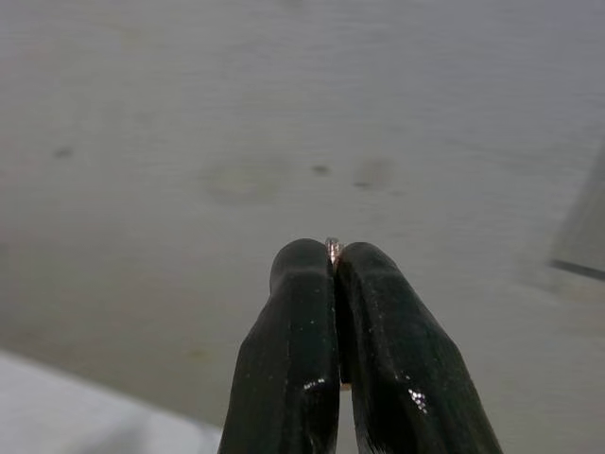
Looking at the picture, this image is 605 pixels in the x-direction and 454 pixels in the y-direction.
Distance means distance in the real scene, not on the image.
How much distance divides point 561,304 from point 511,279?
0.120ft

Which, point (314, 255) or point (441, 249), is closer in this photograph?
point (314, 255)

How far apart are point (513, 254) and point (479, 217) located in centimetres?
3.4

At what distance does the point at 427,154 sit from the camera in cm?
24.5

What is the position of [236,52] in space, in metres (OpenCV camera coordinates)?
(-0.045, -0.114, 0.251)

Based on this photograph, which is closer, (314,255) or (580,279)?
(314,255)

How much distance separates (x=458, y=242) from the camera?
257mm

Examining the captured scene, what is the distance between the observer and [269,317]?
0.221 feet

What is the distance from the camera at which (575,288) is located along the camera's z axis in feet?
0.821

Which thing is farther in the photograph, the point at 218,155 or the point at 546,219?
the point at 218,155

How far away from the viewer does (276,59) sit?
24.7 centimetres

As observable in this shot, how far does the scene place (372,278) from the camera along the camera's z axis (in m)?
0.074

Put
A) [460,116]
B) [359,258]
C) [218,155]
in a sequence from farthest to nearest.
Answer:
[218,155]
[460,116]
[359,258]

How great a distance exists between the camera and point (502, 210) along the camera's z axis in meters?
0.245

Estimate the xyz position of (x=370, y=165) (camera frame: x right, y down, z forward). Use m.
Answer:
(0.043, -0.040, 0.255)

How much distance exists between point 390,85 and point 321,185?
0.078m

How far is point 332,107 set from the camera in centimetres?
24.9

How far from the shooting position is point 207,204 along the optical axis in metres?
0.289

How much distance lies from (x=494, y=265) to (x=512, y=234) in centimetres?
2.4

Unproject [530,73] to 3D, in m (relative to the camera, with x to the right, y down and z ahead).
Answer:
(0.130, -0.088, 0.220)

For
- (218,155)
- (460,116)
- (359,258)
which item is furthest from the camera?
(218,155)

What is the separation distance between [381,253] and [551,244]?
21.1 cm
